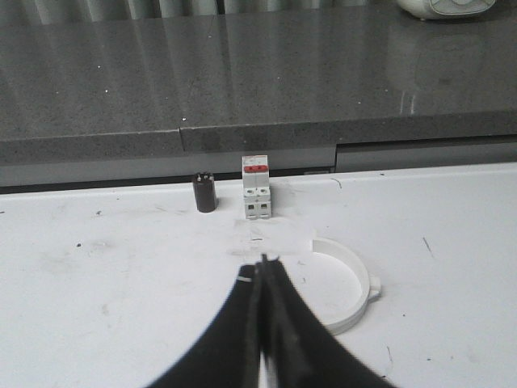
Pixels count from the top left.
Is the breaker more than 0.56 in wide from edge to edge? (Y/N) Y
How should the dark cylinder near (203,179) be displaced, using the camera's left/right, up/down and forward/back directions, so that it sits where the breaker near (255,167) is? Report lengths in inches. right 2.7 in / up 0.6 in / back 0.7 in
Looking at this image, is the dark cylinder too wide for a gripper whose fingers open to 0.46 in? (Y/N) Y
